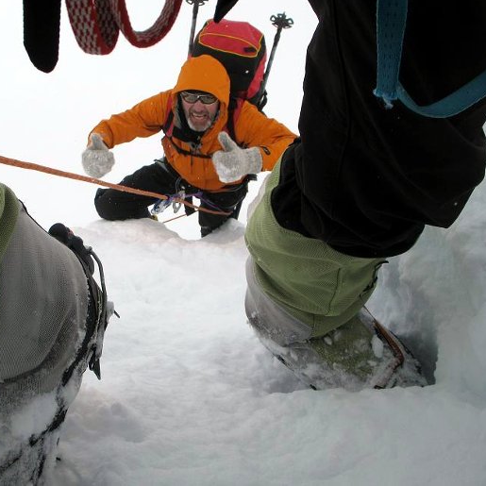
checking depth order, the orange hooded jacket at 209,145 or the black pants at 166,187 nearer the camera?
the orange hooded jacket
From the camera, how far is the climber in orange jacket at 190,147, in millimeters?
roughly 2074 mm
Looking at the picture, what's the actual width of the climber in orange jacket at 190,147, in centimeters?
roughly 71.4 cm
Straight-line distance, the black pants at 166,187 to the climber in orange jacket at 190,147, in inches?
roughly 12.7 in
